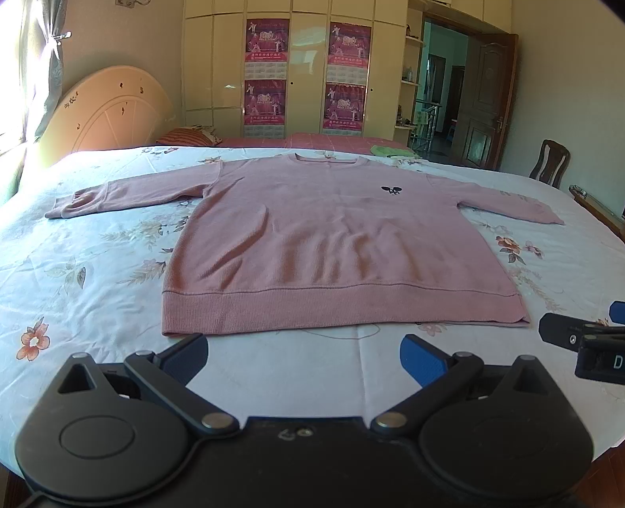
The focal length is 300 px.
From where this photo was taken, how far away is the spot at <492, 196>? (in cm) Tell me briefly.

Looks like 63.2 cm.

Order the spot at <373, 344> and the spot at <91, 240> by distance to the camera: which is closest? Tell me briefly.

Closer: the spot at <373, 344>

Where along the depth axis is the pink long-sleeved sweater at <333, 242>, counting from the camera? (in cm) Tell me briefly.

40.9 cm or so.

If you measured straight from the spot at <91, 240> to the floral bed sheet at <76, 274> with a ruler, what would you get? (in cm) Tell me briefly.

Roughly 9.4 cm in a straight line.

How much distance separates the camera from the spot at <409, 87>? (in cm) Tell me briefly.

Maybe 269.4 cm.

